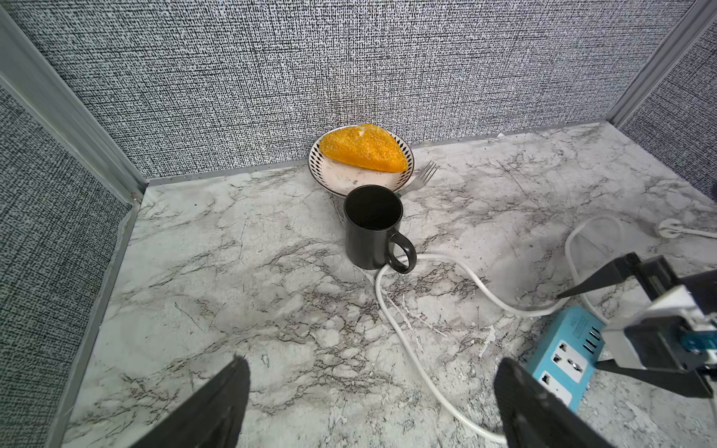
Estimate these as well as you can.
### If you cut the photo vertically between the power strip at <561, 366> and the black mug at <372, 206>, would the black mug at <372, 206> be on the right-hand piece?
No.

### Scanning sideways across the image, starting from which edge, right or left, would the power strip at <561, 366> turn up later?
Left.

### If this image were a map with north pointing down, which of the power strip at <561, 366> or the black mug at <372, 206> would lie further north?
The power strip.

